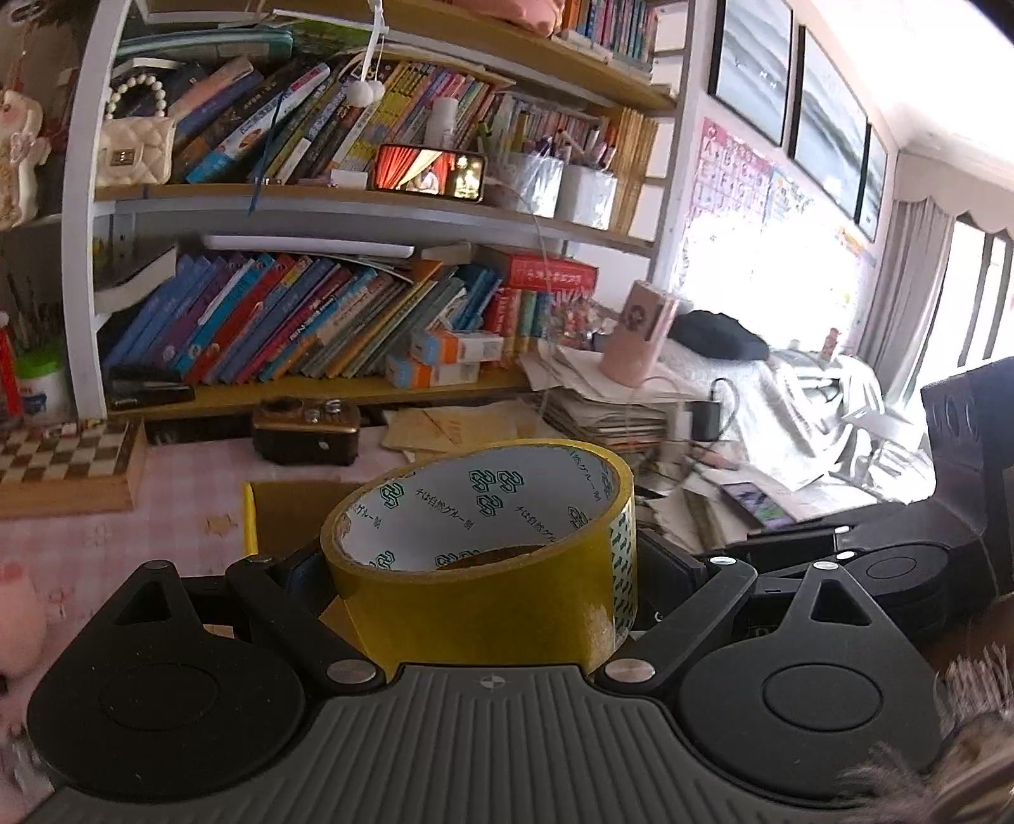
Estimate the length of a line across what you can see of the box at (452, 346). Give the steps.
True size ≈ 15.5 cm
Opposite edges: (410, 349), (503, 343)
Size in pixels = √((503 - 410)² + (349 - 343)²) = 93 px
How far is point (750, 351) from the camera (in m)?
1.284
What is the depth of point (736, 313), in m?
1.547
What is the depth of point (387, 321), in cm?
71.3
